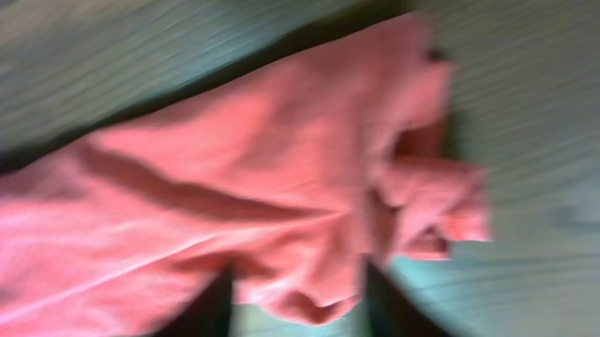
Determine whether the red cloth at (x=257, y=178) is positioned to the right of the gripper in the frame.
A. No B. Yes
A.
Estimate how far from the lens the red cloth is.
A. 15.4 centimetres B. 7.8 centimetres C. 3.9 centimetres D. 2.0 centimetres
A.
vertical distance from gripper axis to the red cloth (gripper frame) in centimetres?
0.2 centimetres up.
